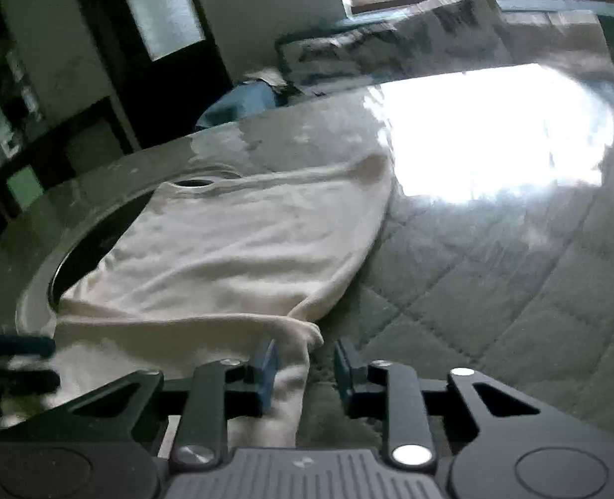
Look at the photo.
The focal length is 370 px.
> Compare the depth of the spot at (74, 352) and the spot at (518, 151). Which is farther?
The spot at (518, 151)
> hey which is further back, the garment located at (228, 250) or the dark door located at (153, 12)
The dark door
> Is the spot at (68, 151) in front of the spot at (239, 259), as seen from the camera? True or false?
False
